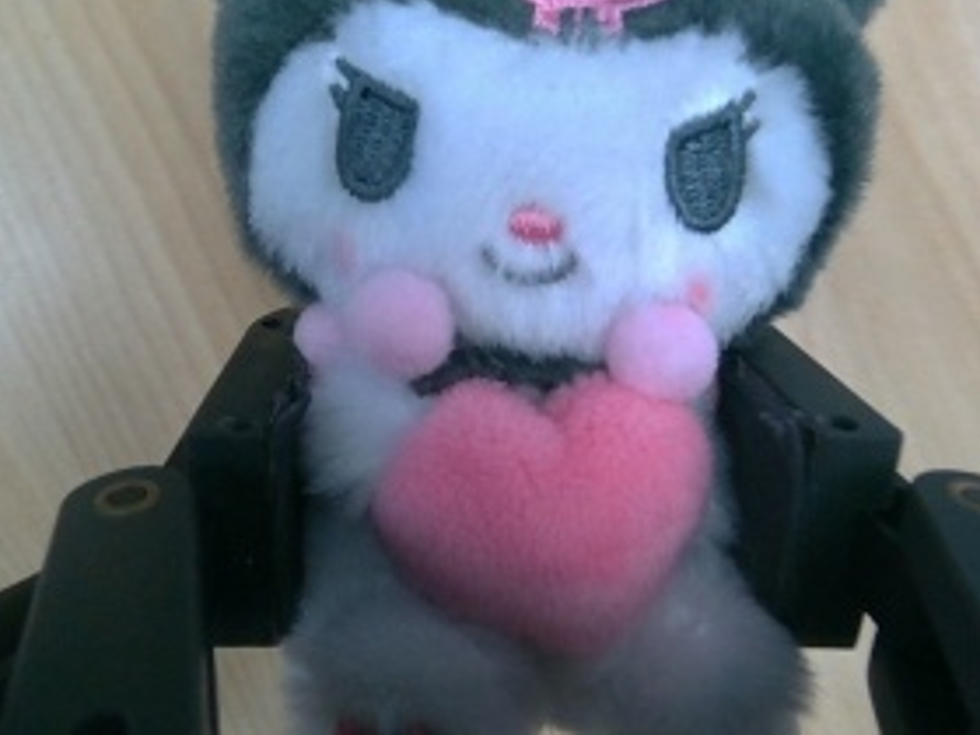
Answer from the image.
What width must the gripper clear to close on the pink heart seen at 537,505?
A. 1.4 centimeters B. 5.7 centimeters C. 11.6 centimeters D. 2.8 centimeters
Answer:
D. 2.8 centimeters
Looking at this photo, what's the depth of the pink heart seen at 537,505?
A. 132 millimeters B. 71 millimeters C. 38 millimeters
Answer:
B. 71 millimeters
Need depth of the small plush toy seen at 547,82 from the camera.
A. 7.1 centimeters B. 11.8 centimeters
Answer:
A. 7.1 centimeters
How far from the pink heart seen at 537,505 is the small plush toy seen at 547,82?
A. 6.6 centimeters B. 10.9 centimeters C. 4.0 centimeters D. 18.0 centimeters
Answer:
C. 4.0 centimeters
